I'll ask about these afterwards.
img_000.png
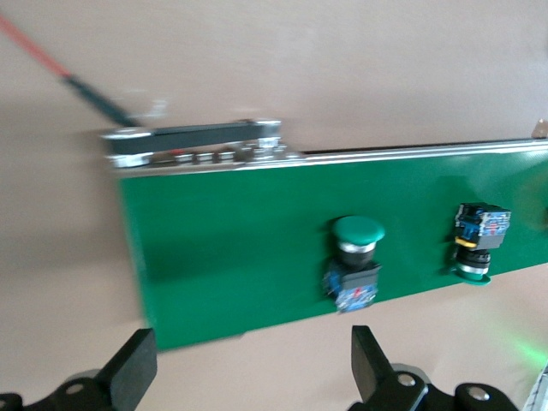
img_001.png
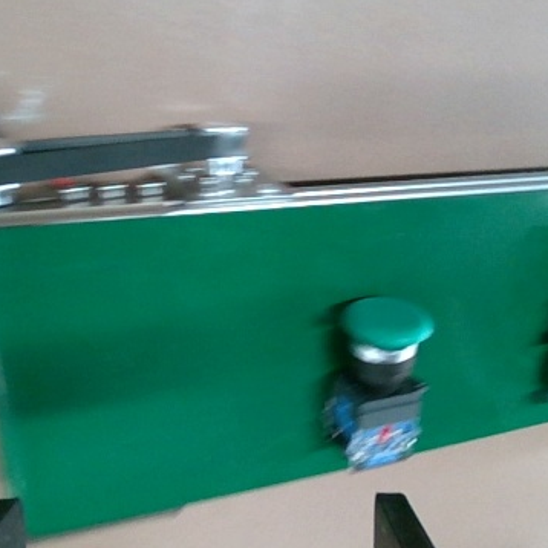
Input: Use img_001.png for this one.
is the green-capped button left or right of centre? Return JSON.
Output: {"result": "right"}
